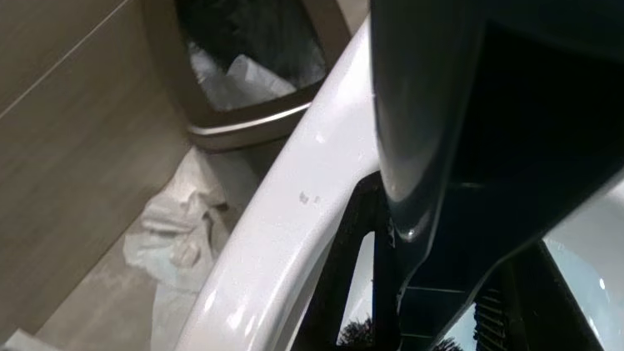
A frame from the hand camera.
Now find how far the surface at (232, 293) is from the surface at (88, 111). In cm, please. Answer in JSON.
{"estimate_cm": 41.8}
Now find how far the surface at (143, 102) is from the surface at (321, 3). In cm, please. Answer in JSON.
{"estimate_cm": 27.3}
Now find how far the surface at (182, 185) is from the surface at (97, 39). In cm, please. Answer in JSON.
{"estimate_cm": 21.8}
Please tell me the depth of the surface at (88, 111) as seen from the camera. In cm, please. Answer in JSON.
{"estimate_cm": 62.1}
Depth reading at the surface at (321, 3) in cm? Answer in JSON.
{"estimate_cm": 53.4}
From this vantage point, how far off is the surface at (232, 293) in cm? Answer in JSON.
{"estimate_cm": 27.8}
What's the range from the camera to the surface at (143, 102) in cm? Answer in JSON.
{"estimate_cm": 68.8}
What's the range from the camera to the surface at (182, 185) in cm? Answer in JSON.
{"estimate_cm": 73.6}
